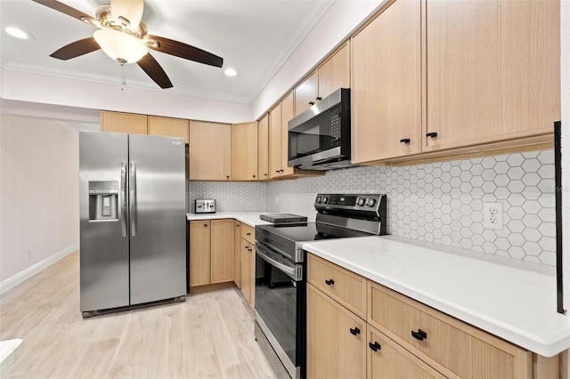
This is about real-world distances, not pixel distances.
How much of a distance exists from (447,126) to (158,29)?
2.33 metres

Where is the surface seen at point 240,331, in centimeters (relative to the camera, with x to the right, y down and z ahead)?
(-38, 123, 222)

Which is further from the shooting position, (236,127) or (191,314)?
(236,127)

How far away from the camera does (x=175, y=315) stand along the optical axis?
8.27ft

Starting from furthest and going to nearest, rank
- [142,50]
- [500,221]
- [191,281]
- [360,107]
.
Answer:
1. [191,281]
2. [142,50]
3. [360,107]
4. [500,221]

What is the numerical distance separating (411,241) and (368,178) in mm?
566

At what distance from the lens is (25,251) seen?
3.52 meters

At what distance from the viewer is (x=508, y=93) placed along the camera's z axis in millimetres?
832

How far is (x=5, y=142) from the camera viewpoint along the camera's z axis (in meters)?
3.21

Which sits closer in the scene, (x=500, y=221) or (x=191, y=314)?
(x=500, y=221)

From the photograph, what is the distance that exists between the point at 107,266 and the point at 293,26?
2.81 m

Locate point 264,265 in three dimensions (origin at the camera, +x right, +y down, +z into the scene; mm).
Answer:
(-151, 575, 1927)

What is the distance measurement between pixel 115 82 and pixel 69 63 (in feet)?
1.44

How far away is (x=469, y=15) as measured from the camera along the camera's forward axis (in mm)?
939

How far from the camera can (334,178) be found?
225cm

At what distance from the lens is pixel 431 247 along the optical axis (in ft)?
4.25

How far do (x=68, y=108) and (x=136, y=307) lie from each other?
2390 mm

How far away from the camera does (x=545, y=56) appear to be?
745 millimetres

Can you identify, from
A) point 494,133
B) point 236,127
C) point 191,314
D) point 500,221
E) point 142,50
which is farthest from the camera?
point 236,127

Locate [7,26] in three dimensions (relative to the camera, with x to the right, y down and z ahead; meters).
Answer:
(-2.25, -1.32, 2.07)

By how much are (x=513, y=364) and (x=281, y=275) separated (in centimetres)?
120

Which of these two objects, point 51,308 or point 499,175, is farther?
point 51,308

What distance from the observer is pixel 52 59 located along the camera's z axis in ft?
8.39
